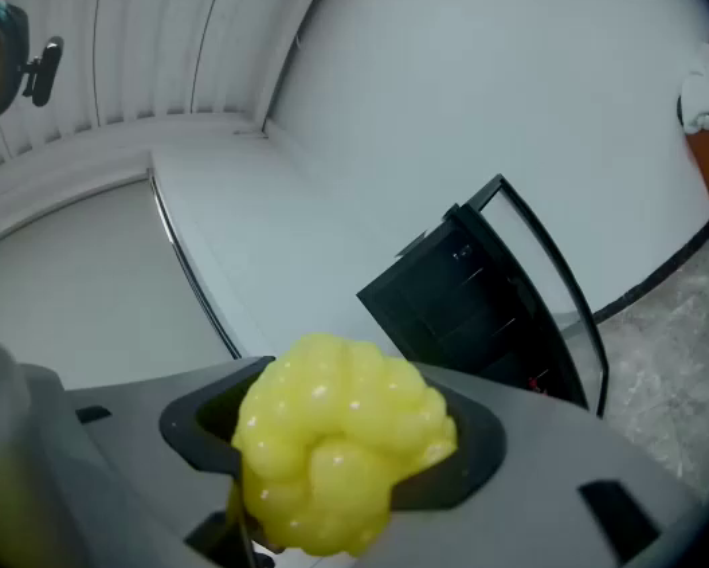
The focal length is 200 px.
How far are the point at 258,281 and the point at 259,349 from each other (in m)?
0.31

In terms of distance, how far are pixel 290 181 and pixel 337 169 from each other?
13.91 inches

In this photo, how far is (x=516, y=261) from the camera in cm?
43.2

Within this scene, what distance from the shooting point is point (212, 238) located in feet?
2.70

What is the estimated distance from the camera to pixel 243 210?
0.99m

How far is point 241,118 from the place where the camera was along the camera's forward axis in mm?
1216

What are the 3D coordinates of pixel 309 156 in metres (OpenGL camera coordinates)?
(-0.327, 0.960, -1.321)

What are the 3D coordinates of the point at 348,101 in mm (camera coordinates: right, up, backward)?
(-11, 1150, -989)

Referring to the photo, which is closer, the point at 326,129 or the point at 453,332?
the point at 453,332

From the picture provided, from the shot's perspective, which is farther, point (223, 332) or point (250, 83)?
point (250, 83)

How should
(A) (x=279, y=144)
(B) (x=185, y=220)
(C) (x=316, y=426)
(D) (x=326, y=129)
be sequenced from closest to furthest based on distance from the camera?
1. (C) (x=316, y=426)
2. (B) (x=185, y=220)
3. (D) (x=326, y=129)
4. (A) (x=279, y=144)

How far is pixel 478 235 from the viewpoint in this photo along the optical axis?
1.485ft

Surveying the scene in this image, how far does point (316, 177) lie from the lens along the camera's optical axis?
1.38 meters

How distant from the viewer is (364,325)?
3.501 feet

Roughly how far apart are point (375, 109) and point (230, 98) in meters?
1.21

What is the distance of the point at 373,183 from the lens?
1200mm

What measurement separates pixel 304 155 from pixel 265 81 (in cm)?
69.7

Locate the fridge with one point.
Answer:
[481, 305]
